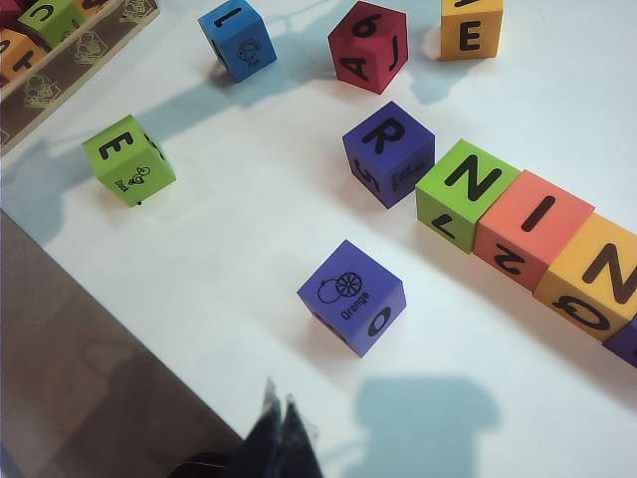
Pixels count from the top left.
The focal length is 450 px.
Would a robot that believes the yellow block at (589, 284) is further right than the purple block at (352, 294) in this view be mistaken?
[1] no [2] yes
[1] no
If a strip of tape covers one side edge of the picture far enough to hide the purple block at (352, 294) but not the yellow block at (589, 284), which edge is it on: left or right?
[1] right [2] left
[2] left
